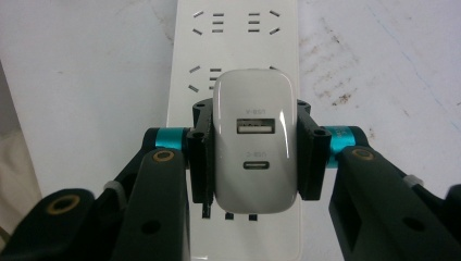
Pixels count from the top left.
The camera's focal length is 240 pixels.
**Question:** Tell me the actual length of the adapter. (in mm) Leave out the unit.
**Answer:** 59

**Question:** I'm about to grab the adapter. How wide is it? (in mm) Leave out the unit.
**Answer:** 32

